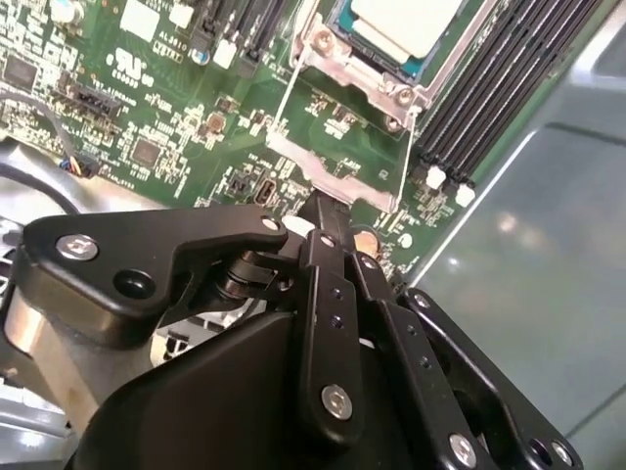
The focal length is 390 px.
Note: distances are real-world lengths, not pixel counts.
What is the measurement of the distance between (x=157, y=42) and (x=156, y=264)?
136 millimetres

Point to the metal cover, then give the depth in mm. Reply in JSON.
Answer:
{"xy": [370, 88], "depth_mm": 183}

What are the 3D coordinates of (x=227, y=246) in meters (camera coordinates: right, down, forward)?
(-0.021, 0.003, 0.095)

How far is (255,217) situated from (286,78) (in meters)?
0.10

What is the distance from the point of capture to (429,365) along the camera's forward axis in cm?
8.4

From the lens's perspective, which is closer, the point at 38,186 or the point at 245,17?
the point at 245,17

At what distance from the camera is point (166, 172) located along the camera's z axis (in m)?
0.19

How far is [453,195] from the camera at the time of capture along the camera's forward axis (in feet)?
0.65

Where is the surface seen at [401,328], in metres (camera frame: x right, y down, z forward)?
(0.021, 0.022, 0.092)

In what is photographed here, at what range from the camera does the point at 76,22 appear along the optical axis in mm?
159

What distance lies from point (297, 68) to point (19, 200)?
161 millimetres

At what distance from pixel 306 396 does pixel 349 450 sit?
0.039 feet

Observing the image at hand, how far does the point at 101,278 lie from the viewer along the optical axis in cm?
6.3

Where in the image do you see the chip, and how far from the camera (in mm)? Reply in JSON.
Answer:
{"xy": [404, 23], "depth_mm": 168}

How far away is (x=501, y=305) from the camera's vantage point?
0.569ft

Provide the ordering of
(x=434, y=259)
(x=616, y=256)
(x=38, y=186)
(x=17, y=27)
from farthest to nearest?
1. (x=434, y=259)
2. (x=38, y=186)
3. (x=17, y=27)
4. (x=616, y=256)

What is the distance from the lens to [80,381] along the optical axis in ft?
0.20

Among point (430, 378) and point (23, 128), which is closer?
point (430, 378)

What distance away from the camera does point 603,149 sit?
160mm
